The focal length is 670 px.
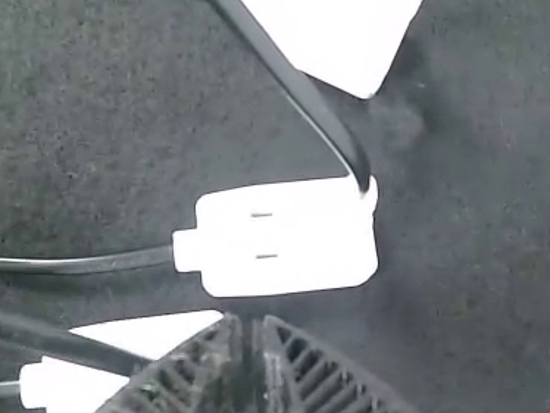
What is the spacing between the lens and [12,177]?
0.200m

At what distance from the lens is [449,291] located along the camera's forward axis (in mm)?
196

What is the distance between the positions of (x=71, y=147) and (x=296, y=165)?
0.067 metres

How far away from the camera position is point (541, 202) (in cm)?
20.2

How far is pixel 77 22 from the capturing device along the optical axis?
0.210 meters

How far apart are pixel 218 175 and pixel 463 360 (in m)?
0.091

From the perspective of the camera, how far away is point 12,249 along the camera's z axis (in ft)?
0.642

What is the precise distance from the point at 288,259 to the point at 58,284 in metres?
0.068

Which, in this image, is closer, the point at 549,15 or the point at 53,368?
the point at 53,368

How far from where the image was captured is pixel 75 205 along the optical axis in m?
0.199

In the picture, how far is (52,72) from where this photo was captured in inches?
8.14

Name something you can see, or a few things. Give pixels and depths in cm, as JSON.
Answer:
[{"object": "white socket", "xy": [278, 244], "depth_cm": 18.0}]

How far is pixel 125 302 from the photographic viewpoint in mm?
193

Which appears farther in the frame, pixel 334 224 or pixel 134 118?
pixel 134 118

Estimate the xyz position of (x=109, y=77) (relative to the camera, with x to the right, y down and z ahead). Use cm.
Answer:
(-5.0, -3.9, 20.7)

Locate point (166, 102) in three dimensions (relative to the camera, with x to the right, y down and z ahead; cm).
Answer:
(-3.3, -3.1, 20.6)
